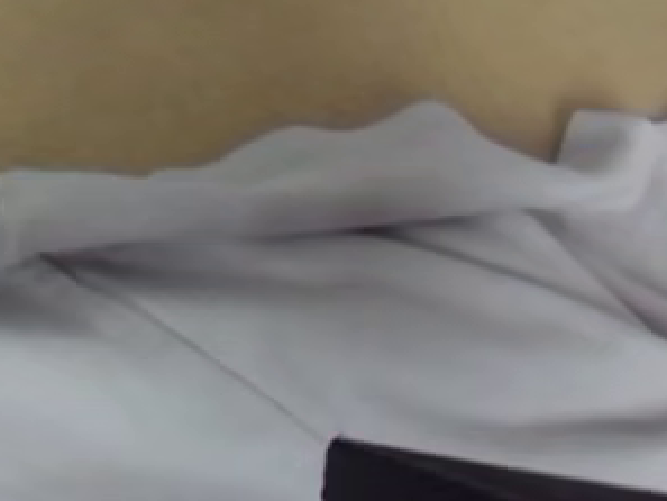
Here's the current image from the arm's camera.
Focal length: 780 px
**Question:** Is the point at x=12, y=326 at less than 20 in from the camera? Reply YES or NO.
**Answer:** YES

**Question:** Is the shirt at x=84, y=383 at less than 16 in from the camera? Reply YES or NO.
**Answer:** YES

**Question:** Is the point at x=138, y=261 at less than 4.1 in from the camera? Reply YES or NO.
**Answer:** NO

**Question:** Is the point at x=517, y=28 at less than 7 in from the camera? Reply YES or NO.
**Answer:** NO

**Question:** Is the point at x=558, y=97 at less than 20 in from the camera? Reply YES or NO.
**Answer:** YES

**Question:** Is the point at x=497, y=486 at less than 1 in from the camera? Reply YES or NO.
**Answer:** NO

